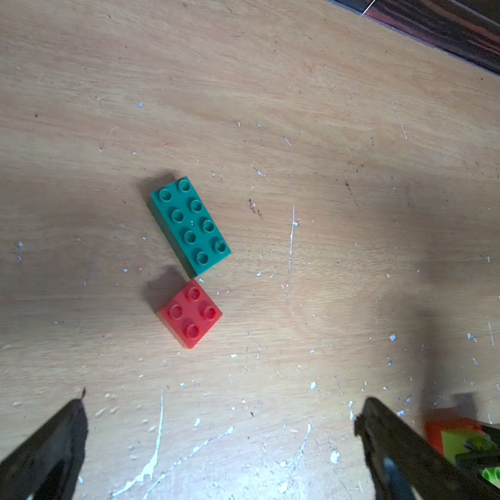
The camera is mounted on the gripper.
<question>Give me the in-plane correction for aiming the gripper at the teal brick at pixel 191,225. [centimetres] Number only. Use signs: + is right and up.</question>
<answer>(-1.7, +1.2)</answer>
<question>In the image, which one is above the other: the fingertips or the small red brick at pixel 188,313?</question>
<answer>The small red brick at pixel 188,313.</answer>
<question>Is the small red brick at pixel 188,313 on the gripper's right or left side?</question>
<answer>left</answer>
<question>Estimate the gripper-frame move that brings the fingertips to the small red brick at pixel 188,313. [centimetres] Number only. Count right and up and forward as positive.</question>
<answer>(-1.8, -3.3, +8.9)</answer>
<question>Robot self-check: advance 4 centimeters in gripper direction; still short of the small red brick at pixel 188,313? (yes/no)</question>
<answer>Yes.</answer>
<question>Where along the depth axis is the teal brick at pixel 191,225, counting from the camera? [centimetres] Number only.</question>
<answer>20.4</answer>
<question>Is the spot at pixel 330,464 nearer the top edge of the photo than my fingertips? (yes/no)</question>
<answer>No.</answer>
